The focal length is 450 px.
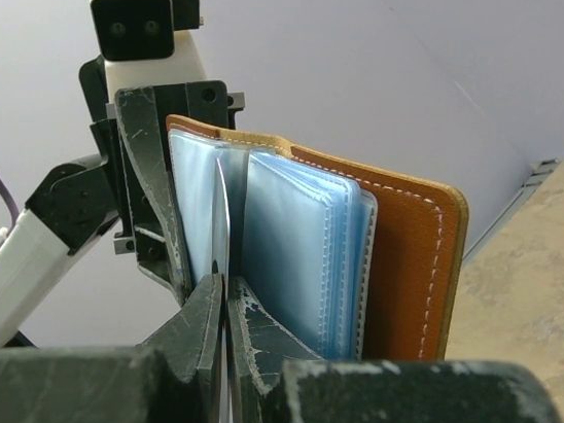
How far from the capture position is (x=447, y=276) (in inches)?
3.73

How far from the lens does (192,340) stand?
8.6cm

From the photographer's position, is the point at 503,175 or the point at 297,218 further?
the point at 503,175

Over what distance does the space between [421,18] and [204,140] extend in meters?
0.780

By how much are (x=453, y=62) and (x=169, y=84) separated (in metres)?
0.732

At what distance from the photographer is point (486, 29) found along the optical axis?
0.735 meters

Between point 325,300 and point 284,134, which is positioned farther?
point 284,134

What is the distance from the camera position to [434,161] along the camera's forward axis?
0.854 metres

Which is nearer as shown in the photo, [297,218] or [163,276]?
[297,218]

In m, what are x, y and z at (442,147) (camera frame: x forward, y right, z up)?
(0.858, 0.291, 0.118)

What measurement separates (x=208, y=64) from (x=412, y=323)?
73.0 cm

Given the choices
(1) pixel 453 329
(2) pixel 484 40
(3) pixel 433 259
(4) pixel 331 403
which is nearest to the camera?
(4) pixel 331 403

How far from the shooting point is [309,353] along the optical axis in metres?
0.081

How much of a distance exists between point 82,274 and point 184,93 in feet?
1.807

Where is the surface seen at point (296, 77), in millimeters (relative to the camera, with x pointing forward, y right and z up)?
(795, 24, 236)

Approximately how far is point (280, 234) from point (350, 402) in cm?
8.1

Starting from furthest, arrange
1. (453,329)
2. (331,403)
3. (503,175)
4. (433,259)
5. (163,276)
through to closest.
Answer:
(503,175)
(453,329)
(163,276)
(433,259)
(331,403)

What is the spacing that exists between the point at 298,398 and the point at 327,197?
67mm

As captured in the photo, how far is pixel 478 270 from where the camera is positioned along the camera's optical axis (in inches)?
28.46

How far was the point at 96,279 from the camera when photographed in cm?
69.4

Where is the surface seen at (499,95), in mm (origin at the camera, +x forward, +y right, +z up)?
(825, 379, 204)

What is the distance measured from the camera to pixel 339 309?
98mm

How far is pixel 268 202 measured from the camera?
0.117 m
